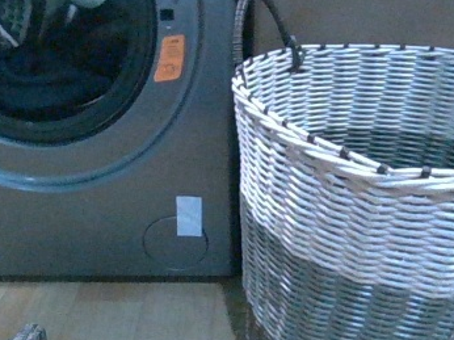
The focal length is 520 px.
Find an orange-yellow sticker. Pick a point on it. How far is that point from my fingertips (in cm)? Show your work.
Where the fingertips would meet: at (247, 332), depth: about 10.0 cm
Orange-yellow sticker: at (172, 54), depth: about 69.5 cm
Ahead = object depth - fingertip depth = 69.5 - 10.0 = 59.5 cm
Right of the fingertips: about -5.3 cm
Down from the fingertips: about -23.6 cm
Straight-line distance = sqrt(ahead^2 + right^2 + down^2) = sqrt(59.5^2 + (-5.3)^2 + (-23.6)^2) = 64.2 cm
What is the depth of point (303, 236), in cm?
49.9
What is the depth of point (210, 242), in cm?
85.1
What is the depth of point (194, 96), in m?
0.710
